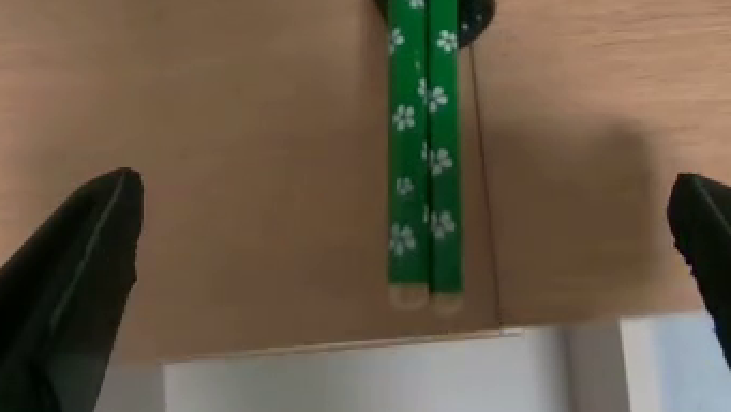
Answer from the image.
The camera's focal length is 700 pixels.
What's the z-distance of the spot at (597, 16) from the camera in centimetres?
Approx. 16.1 cm
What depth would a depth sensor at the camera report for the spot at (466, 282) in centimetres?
Approx. 15.6 cm
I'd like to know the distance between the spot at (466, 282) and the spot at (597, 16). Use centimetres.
Approx. 6.8 cm
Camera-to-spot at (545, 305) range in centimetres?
Approx. 15.6 cm
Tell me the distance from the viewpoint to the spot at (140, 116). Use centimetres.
Approx. 15.9 cm
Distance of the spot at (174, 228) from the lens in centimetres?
Approx. 15.7 cm
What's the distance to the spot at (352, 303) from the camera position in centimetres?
Approx. 15.6 cm
